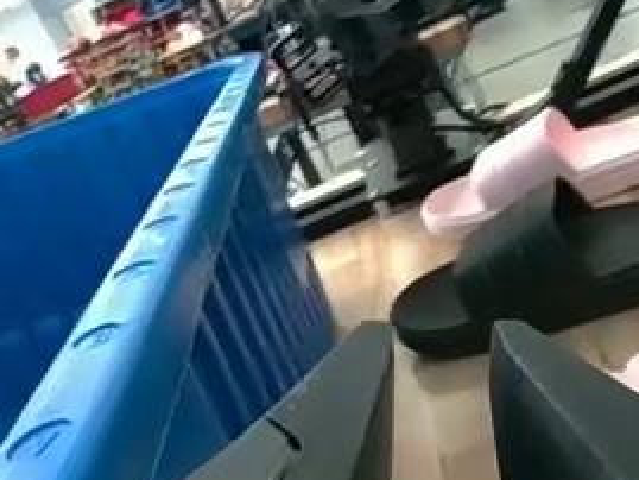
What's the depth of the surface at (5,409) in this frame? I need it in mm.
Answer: Roughly 641mm.
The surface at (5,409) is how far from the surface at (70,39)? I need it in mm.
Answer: Roughly 5912mm.
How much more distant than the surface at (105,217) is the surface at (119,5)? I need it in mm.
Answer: Roughly 5356mm.
